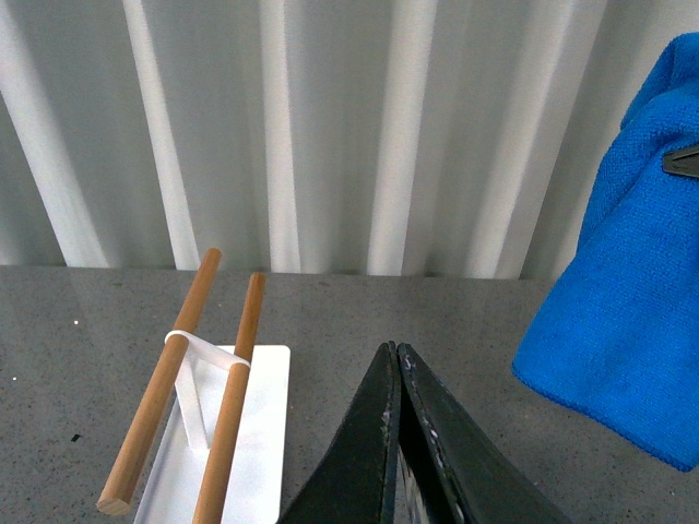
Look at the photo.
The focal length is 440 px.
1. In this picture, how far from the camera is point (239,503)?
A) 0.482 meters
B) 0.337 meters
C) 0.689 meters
B)
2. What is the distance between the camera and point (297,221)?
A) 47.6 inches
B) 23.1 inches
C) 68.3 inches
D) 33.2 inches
B)
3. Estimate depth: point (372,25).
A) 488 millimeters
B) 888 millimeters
A)
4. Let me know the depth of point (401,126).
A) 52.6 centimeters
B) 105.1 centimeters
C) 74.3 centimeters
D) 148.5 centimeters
A)
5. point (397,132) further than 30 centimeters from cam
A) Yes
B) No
A)
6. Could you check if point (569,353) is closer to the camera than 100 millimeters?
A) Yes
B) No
B)
